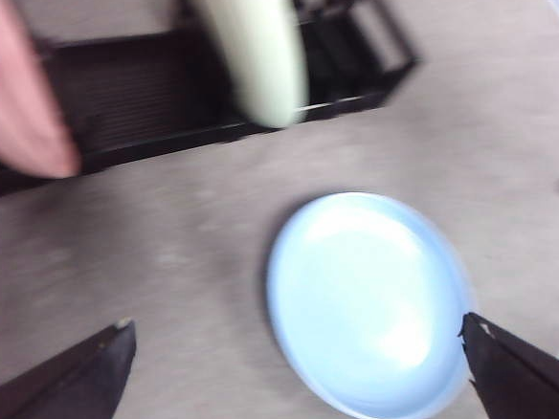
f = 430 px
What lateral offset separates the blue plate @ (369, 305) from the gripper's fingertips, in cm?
6.4 centimeters to the right.
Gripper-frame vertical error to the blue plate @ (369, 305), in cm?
14.1 centimeters down.
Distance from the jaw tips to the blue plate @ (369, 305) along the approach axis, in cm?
Approx. 24.7 centimeters.
